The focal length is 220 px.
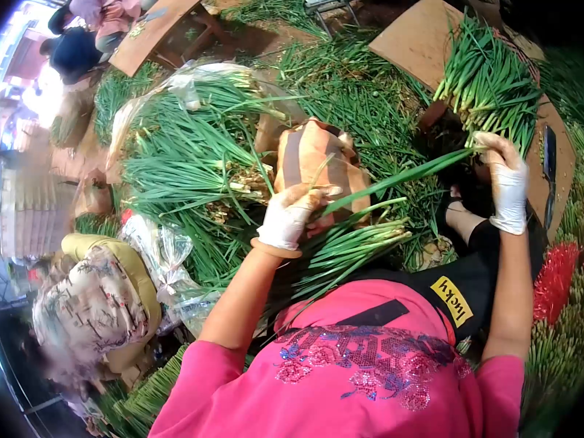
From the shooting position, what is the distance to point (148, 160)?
473 millimetres

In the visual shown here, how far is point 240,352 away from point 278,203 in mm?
238

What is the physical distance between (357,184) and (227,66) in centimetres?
41.7

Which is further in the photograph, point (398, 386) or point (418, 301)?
point (418, 301)

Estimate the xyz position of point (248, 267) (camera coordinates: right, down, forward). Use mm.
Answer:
(-63, 70, 316)

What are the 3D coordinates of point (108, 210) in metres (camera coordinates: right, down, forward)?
(-1.135, -0.056, 1.047)

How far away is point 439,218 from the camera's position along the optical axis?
25.80 inches

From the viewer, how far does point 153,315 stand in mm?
650

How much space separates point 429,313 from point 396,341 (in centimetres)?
13.5

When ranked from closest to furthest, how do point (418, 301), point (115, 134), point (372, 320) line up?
point (372, 320) < point (418, 301) < point (115, 134)

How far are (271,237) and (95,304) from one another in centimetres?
65.1

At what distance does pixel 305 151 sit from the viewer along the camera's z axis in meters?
0.354

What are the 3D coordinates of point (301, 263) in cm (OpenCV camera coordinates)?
(1.6, 7.6, 37.8)

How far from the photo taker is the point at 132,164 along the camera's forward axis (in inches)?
19.13

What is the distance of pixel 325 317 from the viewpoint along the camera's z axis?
0.302m

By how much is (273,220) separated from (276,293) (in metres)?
0.165

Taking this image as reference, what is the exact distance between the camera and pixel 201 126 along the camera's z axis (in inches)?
17.53

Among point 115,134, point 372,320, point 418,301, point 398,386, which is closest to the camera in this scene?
point 398,386

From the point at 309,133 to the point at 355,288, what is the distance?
266 millimetres

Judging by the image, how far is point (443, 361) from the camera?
16.1cm

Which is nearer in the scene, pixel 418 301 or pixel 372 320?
pixel 372 320

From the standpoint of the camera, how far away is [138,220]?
0.697 metres
